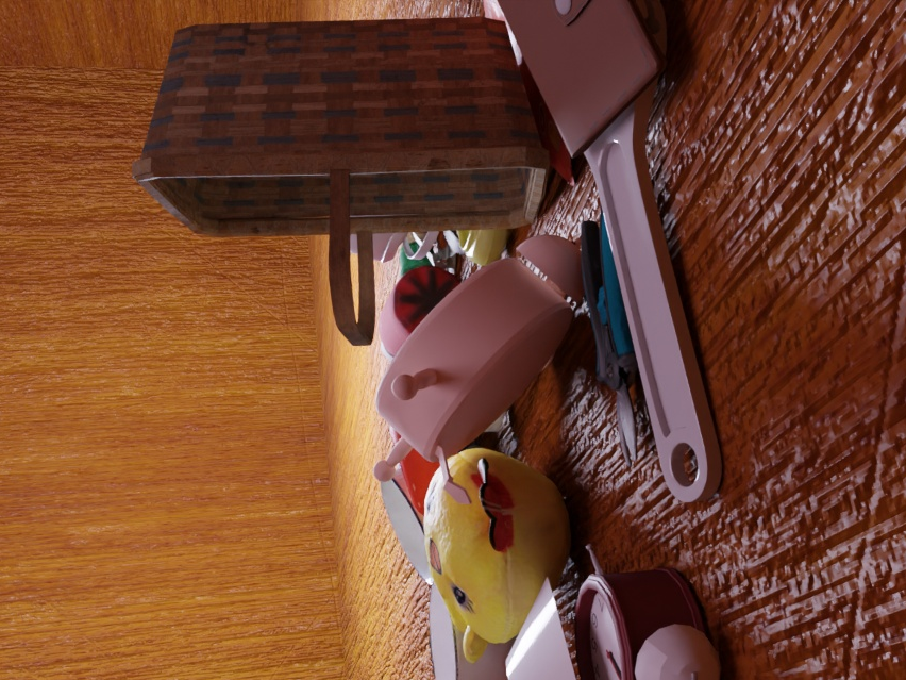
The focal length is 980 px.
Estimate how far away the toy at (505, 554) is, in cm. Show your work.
Edge pixels: (474, 447), (474, 662)
True span parallel to the image plane ≈ 15.2 cm
Span in pixels = 662 − 447 = 215 px
Distance from the camera = focal length × true span ÷ span in pixels = 980 × 15.2 ÷ 215 = 69.3 cm
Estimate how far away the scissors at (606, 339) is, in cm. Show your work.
Edge pixels: (593, 219), (631, 464)
True span parallel to the image plane ≈ 13.6 cm
Span in pixels = √((631 − 593)² + (464 − 219)²) = 248 px
Distance from the camera = focal length × true span ÷ span in pixels = 980 × 13.6 ÷ 248 = 53.7 cm
